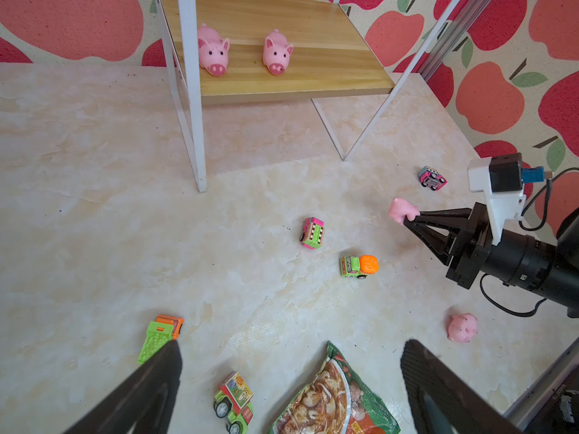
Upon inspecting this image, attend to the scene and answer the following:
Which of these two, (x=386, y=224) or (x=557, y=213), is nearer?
(x=386, y=224)

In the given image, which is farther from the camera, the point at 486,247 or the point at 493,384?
the point at 493,384

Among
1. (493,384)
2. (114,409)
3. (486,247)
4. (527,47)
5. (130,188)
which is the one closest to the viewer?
(114,409)

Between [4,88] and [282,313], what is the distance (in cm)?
50.9

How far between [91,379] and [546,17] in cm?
99.7

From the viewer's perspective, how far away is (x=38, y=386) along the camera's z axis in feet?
0.807

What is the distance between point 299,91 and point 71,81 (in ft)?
1.271

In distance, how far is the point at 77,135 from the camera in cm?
36.2

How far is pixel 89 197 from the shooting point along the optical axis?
0.331m

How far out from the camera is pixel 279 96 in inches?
11.13

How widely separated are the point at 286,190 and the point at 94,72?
376 millimetres

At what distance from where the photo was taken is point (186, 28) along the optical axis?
187 millimetres

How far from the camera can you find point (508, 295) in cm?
46.2

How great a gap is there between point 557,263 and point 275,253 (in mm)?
329

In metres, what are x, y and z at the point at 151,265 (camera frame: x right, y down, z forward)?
(-0.177, 0.058, 0.317)

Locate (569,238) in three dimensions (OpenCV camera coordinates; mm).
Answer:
(279, 20, 238)

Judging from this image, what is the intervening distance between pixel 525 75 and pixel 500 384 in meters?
0.642

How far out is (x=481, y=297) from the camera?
44.2 cm

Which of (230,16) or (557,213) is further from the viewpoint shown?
(557,213)

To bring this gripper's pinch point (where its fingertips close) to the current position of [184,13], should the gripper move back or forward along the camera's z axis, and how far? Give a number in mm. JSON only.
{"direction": "forward", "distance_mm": 83}

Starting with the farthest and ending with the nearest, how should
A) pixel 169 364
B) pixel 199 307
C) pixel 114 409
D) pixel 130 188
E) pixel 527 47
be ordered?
pixel 527 47 > pixel 130 188 > pixel 199 307 > pixel 169 364 > pixel 114 409

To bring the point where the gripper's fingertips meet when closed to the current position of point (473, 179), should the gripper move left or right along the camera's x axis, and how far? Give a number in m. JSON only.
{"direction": "right", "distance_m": 0.203}

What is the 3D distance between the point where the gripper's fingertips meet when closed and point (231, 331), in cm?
24.3

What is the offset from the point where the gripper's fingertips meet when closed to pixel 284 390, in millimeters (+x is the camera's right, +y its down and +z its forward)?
(-7, 148, 205)

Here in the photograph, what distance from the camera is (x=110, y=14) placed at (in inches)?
15.25

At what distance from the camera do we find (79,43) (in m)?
0.403

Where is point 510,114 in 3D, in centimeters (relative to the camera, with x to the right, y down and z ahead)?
(57.0, -24.8, 61.0)
